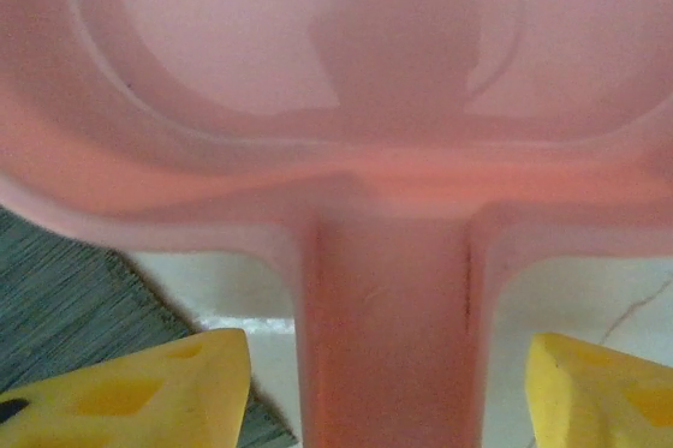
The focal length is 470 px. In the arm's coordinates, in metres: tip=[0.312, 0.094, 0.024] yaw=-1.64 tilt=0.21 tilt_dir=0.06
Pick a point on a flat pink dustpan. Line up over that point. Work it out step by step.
Flat pink dustpan: at (397, 29)
Where the gripper would land: (389, 353)
Offset right in the picture ~ 0.001 m
Offset up in the picture ~ 0.062 m
Picture right, in the arm's axes = (cos(yaw), sin(yaw)) = (cos(-1.64), sin(-1.64)) = (-0.069, -0.998)
Picture up, in the arm's axes = (-sin(yaw), cos(yaw)) = (0.998, -0.069)
Move = offset right * picture right + offset up * picture up = 0.001 * (-0.069, -0.998) + 0.062 * (0.998, -0.069) = (0.062, -0.005) m
New position = tip + move = (0.312, 0.094) + (0.062, -0.005) = (0.374, 0.089) m
Distance to move = sqrt(0.062**2 + (-0.005)**2) = 0.062 m
Lined up before moving (within 0.02 m)? 0.062 >= 0.02, so no
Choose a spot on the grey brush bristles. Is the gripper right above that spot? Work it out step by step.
Grey brush bristles: at (73, 281)
Where the gripper would land: (389, 353)
Offset right in the picture ~ -0.070 m
Offset up in the picture ~ 0.010 m
Picture right, in the arm's axes = (cos(yaw), sin(yaw)) = (cos(-1.64), sin(-1.64)) = (-0.069, -0.998)
Picture up, in the arm's axes = (-sin(yaw), cos(yaw)) = (0.998, -0.069)
Move = offset right * picture right + offset up * picture up = -0.070 * (-0.069, -0.998) + 0.010 * (0.998, -0.069) = (0.015, 0.069) m
New position = tip + move = (0.312, 0.094) + (0.015, 0.069) = (0.327, 0.163) m
Distance to move = sqrt(0.015**2 + 0.069**2) = 0.071 m
Lined up (within 0.02 m)? 0.071 >= 0.02, so no
